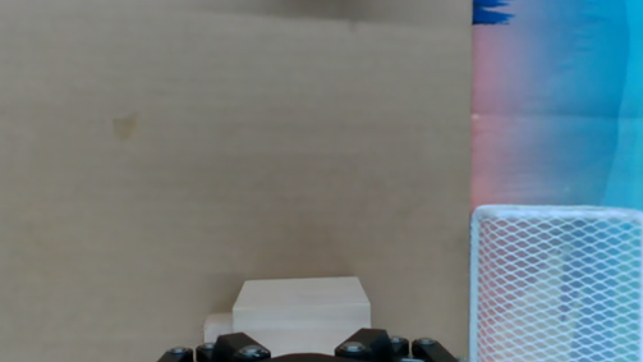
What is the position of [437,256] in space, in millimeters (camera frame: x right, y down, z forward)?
(64, 42, 320)

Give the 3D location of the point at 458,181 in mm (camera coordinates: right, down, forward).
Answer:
(75, 0, 321)

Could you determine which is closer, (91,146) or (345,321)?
(345,321)

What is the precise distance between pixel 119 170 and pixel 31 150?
4.7 centimetres

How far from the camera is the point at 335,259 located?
315 mm

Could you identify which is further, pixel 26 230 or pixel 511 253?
pixel 511 253

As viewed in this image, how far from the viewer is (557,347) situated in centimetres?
32.6

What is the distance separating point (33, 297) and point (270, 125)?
15.5cm

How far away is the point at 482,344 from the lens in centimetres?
32.2

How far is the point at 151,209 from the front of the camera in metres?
0.31

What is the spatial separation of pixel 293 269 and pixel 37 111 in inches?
6.27

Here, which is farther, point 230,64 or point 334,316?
point 230,64

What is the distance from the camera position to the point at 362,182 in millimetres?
316

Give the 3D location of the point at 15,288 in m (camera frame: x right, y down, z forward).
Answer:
(-0.162, 0.057, 0.302)

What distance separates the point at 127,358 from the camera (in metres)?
0.31

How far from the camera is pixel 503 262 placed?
0.32m

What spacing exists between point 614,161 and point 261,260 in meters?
0.21

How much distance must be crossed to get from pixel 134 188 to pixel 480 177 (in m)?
0.19

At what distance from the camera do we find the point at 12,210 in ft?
0.99

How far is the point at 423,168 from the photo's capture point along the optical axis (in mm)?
319

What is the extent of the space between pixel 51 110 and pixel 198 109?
0.253 ft
